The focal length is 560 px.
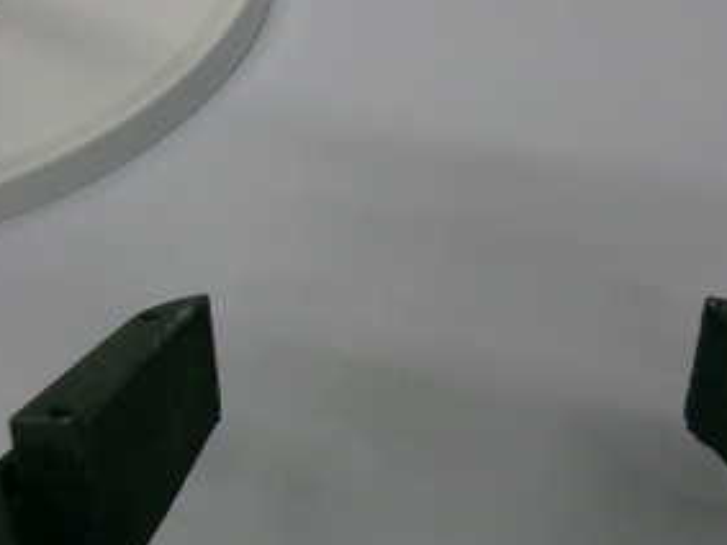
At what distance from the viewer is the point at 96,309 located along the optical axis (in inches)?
5.39

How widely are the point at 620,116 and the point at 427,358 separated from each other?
3.49 inches

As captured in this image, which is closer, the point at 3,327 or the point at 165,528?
the point at 165,528

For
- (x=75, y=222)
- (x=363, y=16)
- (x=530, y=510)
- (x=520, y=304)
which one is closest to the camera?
(x=530, y=510)

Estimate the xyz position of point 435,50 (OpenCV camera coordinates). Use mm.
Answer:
(22, -68, 171)

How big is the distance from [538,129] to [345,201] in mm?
56

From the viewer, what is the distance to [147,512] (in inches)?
2.78

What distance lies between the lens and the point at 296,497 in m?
0.109

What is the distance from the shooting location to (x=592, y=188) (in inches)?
5.44

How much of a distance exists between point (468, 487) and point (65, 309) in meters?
0.102

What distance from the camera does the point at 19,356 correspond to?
0.133 m

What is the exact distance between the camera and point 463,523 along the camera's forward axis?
103 mm

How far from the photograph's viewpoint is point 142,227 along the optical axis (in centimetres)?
14.8

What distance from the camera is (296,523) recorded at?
0.350 ft

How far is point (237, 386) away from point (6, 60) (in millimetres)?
137

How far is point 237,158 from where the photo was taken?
15.7 centimetres

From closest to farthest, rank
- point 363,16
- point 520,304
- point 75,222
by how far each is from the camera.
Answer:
1. point 520,304
2. point 75,222
3. point 363,16

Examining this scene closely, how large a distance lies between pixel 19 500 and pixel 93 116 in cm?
12.6

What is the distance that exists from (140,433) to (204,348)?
0.019 metres

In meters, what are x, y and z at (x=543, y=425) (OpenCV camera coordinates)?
(0.036, 0.031, 0.110)

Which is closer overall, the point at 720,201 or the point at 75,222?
the point at 720,201

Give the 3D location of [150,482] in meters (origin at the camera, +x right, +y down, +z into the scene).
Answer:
(-0.027, 0.026, 0.072)

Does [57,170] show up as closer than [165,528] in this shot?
No
